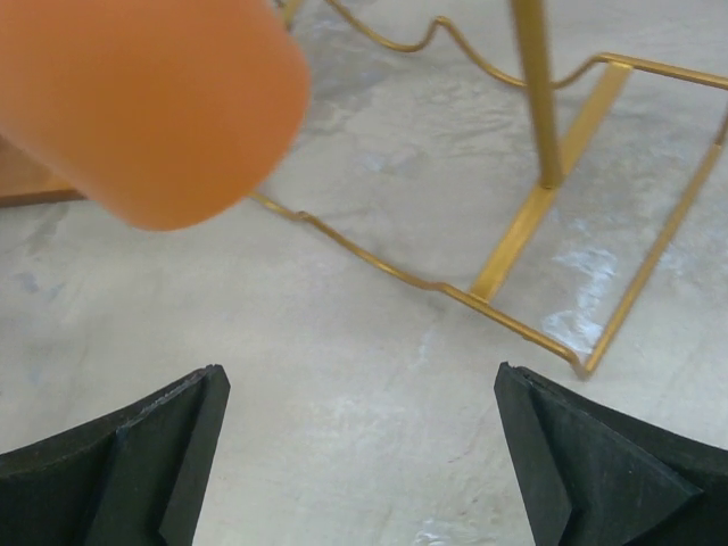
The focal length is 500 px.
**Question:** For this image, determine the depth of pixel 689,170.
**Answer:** 264 millimeters

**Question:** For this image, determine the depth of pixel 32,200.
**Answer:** 477 millimeters

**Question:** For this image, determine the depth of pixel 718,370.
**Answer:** 229 millimeters

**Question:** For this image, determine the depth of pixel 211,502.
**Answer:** 307 millimeters

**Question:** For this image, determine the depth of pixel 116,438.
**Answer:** 86 millimeters

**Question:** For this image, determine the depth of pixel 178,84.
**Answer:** 122 millimeters

